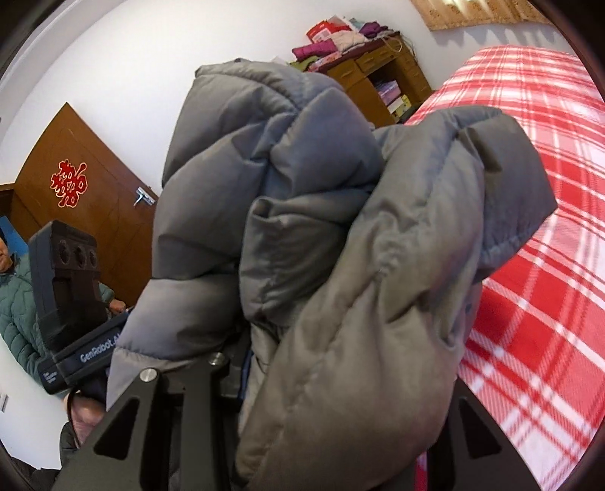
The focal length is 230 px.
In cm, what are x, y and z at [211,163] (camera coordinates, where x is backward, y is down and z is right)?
(-7.5, -3.3, -3.0)

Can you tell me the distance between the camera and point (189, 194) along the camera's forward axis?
0.078m

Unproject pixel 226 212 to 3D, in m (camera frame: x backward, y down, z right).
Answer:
(-0.081, -0.015, -0.025)

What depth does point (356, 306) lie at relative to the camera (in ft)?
0.205

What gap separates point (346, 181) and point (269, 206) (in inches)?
1.15

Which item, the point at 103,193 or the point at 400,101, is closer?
the point at 103,193

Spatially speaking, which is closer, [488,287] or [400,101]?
[488,287]

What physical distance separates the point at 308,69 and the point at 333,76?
18.1 centimetres

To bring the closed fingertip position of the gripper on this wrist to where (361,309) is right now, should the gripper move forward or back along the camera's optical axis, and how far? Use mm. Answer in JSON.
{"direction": "back", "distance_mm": 68}

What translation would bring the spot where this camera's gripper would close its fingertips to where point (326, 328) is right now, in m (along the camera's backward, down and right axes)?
(0.065, -0.015, 0.008)

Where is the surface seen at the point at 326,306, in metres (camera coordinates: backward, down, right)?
(-0.066, 0.015, 0.009)

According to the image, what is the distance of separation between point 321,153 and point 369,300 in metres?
0.050

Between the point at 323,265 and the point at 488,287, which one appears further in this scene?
the point at 488,287

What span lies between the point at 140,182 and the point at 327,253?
159.7cm

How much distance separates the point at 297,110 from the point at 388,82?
6.203ft

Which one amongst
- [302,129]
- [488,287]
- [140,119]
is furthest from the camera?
[140,119]

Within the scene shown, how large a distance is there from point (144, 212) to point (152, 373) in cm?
157.7

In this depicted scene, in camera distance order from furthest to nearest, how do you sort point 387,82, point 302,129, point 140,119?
point 387,82
point 140,119
point 302,129

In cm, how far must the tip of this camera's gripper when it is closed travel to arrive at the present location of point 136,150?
163.1

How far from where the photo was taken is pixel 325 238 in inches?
3.06

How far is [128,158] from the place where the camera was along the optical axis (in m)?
1.136

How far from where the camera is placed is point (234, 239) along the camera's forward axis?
0.087 metres

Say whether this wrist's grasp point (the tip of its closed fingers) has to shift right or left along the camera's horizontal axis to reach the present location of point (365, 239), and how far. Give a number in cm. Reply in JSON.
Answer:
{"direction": "right", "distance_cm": 2.0}

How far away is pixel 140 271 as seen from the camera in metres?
1.383

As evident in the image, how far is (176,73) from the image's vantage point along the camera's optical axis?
1.043m

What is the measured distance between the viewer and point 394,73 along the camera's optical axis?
4.079ft

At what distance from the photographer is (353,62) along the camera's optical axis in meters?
1.039
